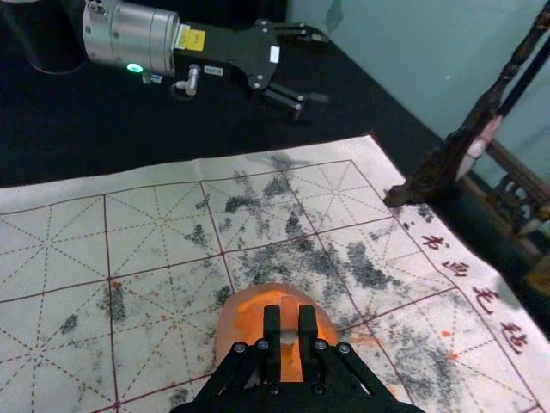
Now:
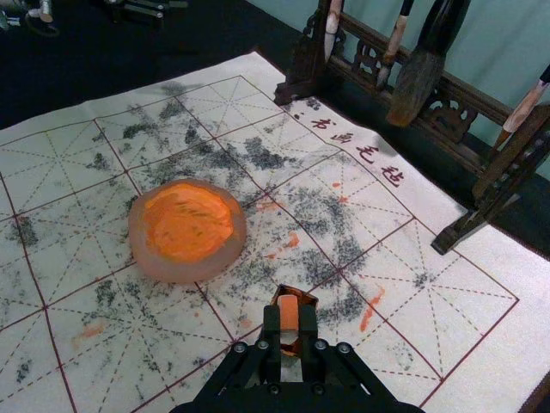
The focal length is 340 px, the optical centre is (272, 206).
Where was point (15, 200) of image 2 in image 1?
[113, 260]
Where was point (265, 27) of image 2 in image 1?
[381, 107]
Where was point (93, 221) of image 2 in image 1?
[181, 308]
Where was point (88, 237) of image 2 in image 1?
[173, 328]
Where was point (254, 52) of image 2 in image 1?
[369, 135]
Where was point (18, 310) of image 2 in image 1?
[91, 400]
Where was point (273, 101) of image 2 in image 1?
[383, 200]
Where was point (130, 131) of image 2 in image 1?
[232, 203]
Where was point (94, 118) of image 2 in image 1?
[201, 180]
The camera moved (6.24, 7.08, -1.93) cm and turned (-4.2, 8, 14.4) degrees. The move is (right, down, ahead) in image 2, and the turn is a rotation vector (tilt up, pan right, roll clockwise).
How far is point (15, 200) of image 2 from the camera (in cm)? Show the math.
Match in image 1: (113, 260)
Lens distortion: small
With the camera's turn undone = (113, 260) rotated by (4.2, -8, -14.4) degrees = (71, 284)
Disparity in y = 284 - 200 = 84 px
Pixels from centre = 284 - 206 = 78 px
Depth = (focal length * move down - pixels from centre * move ahead) / disparity = (340 * 7.08 - 78 * (-1.93)) / 84 = (2407.2 - (-150.54)) / 84 = 2557.74 / 84 = 30.4 cm
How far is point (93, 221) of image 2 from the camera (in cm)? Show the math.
Match in image 1: (181, 308)
Lens distortion: small
With the camera's turn undone = (181, 308) rotated by (4.2, -8, -14.4) degrees = (157, 311)
Disparity in y = 311 - 221 = 90 px
Pixels from centre = 311 - 206 = 105 px
Depth = (focal length * move down - pixels from centre * move ahead) / disparity = (340 * 7.08 - 105 * (-1.93)) / 90 = (2407.2 - (-202.65)) / 90 = 2609.85 / 90 = 29.0 cm
